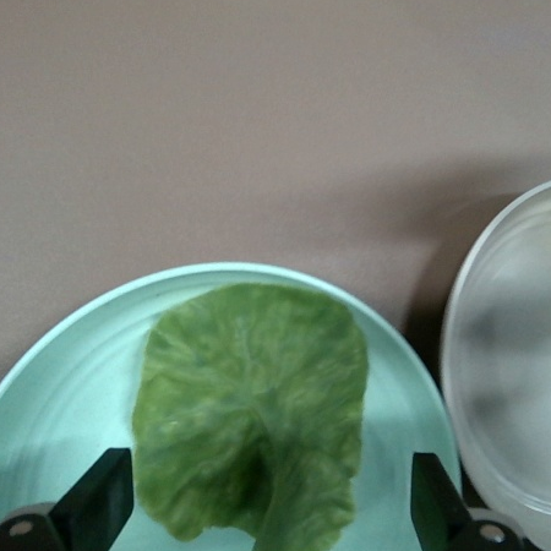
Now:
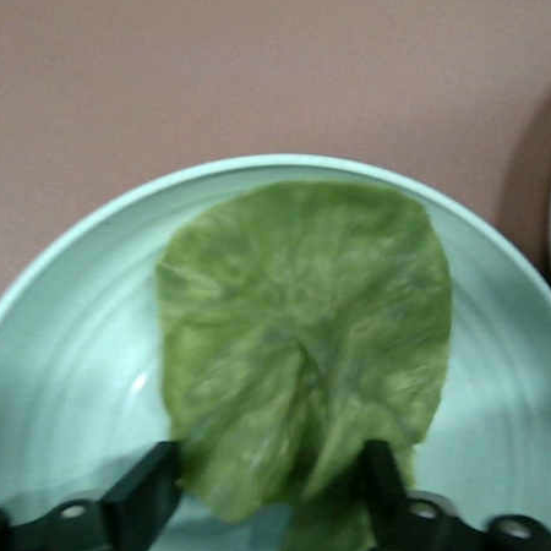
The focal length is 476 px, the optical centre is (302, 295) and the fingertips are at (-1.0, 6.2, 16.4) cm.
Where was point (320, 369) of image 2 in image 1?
[266, 427]
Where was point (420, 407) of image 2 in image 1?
[348, 449]
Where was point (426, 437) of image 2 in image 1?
[357, 472]
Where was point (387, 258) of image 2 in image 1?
[320, 343]
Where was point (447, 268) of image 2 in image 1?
[365, 350]
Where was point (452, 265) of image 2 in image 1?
[368, 348]
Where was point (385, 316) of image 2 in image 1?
[317, 387]
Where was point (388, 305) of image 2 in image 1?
[320, 378]
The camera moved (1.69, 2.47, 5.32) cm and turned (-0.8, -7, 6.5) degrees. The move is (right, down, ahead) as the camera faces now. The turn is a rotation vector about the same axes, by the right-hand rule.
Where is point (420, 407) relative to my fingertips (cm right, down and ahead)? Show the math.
Match in image 1: (348, 449)
Lens distortion: small
With the camera's turn undone = (348, 449) rotated by (0.8, 7, -6.5) degrees = (424, 435)
Parallax in y = 435 - 407 = 28 px
Pixels from centre = 435 - 295 = 140 px
Depth = (focal length * move down - pixels from centre * move ahead) / parallax = (476 * 2.47 - 140 * 5.32) / 28 = (1175.72 - 744.8) / 28 = 430.92 / 28 = 15.4 cm
Right of the camera = (x - centre x) * depth / focal length = (420 - 302) * 15.4 / 476 = 3.8 cm
Down from the camera = (y - centre y) * depth / focal length = (407 - 295) * 15.4 / 476 = 3.6 cm
From the fingertips = (right, down, depth) - fingertips = (3.8, 3.6, 15.4) - (-1.0, 6.2, 16.4) = (4.8, -2.6, -1.0) cm
Would the fingertips close on that exact spot? no
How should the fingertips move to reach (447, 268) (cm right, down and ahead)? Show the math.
Match in image 1: (365, 350)
Lens distortion: small
With the camera's turn undone = (365, 350) rotated by (0.8, 7, -6.5) degrees = (431, 334)
Parallax in y = 334 - 268 = 66 px
Pixels from centre = 334 - 295 = 39 px
Depth = (focal length * move down - pixels from centre * move ahead) / parallax = (476 * 2.47 - 39 * 5.32) / 66 = (1175.72 - 207.48) / 66 = 968.24 / 66 = 14.7 cm
Right of the camera = (x - centre x) * depth / focal length = (447 - 302) * 14.7 / 476 = 4.5 cm
Down from the camera = (y - centre y) * depth / focal length = (268 - 295) * 14.7 / 476 = -0.8 cm
From the fingertips = (right, down, depth) - fingertips = (4.5, -0.8, 14.7) - (-1.0, 6.2, 16.4) = (5.5, -7.0, -1.7) cm
Would the fingertips close on that exact spot? no
